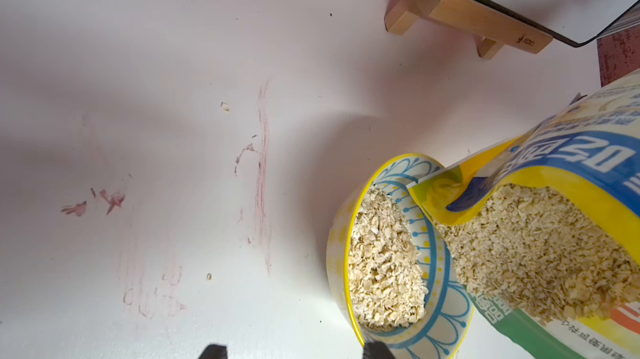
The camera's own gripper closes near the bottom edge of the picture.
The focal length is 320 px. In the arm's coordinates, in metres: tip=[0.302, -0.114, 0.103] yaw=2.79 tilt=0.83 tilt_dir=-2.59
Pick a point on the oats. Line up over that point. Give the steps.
Oats: at (384, 268)
Spot straight below the gripper: (198, 300)
Error right in the picture ~ 0.110 m
Error up in the picture ~ 0.011 m
Picture right, in the arm's axes = (cos(yaw), sin(yaw)) = (cos(2.79), sin(2.79)) = (-0.939, 0.344)
Picture up, in the arm's axes = (-sin(yaw), cos(yaw)) = (-0.344, -0.939)
Move = error right * picture right + error up * picture up = 0.110 * (-0.939, 0.344) + 0.011 * (-0.344, -0.939) = (-0.107, 0.028) m
New position = tip + move = (0.302, -0.114) + (-0.107, 0.028) = (0.195, -0.086) m
Length of the move = sqrt((-0.107)**2 + 0.028**2) = 0.111 m
Already lined up (within 0.02 m)? 0.111 >= 0.02, so no
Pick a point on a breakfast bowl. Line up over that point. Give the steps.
Breakfast bowl: at (439, 336)
Spot straight below the gripper: (198, 300)
Error right in the picture ~ 0.132 m
Error up in the picture ~ -0.027 m
Picture right, in the arm's axes = (cos(yaw), sin(yaw)) = (cos(2.79), sin(2.79)) = (-0.939, 0.344)
Picture up, in the arm's axes = (-sin(yaw), cos(yaw)) = (-0.344, -0.939)
Move = error right * picture right + error up * picture up = 0.132 * (-0.939, 0.344) + (-0.027) * (-0.344, -0.939) = (-0.115, 0.071) m
New position = tip + move = (0.302, -0.114) + (-0.115, 0.071) = (0.187, -0.043) m
Length of the move = sqrt((-0.115)**2 + 0.071**2) = 0.135 m
Already lined up (within 0.02 m)? 0.135 >= 0.02, so no
